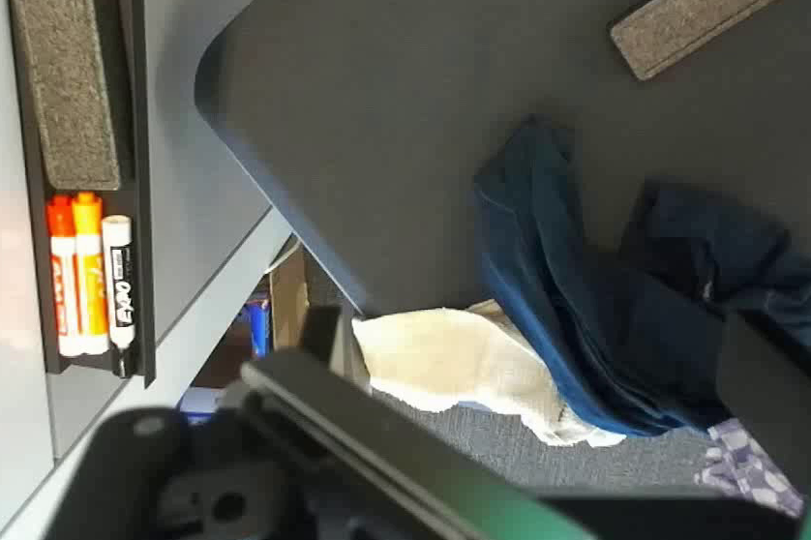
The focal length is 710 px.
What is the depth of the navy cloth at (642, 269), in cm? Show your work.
Physical size: about 21.4 cm
Edges: (580, 416), (680, 184)
Apparent size = sqrt((680 - 580)^2 + (416 - 184)^2) = 253 px
Distance = focal length * physical size / apparent size = 710 * 21.4 / 253 = 60.1 cm
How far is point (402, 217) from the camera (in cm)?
63.2
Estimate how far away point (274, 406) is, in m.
0.108
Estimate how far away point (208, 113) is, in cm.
62.7
